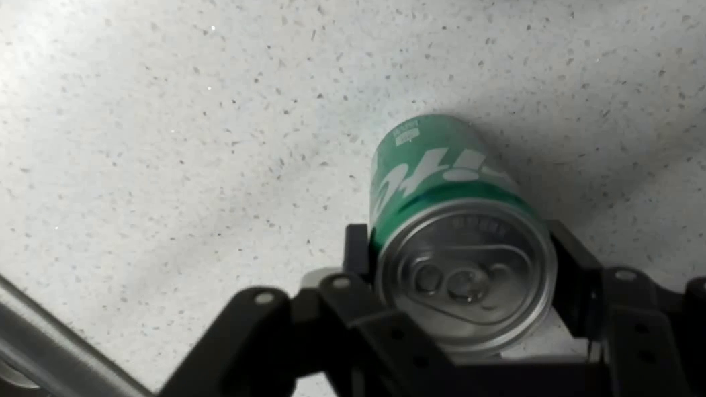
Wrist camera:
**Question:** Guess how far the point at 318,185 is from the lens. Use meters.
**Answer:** Approx. 0.24 meters

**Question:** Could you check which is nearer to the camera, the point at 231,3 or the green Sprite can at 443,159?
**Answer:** The green Sprite can at 443,159

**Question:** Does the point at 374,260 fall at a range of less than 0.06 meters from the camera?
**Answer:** No

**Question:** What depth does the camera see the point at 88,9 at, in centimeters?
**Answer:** Approx. 21 centimeters

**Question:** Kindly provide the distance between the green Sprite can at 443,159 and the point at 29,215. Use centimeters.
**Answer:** Approx. 21 centimeters

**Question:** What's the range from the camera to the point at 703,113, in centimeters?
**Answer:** Approx. 22 centimeters

